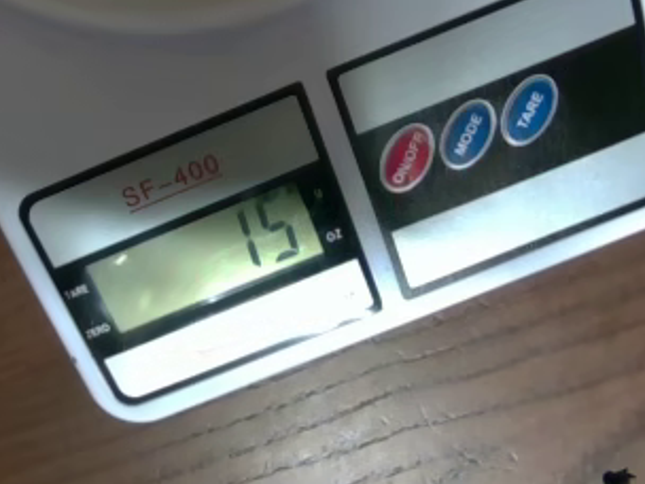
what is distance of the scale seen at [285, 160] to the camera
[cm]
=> around 15.2 cm
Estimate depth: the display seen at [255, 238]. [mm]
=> around 157 mm
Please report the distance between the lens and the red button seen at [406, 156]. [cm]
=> around 15.3 cm
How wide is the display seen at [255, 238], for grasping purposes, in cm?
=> around 1.8 cm
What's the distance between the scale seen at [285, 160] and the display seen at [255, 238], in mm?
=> around 19 mm
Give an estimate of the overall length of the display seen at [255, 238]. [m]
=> around 0.051 m
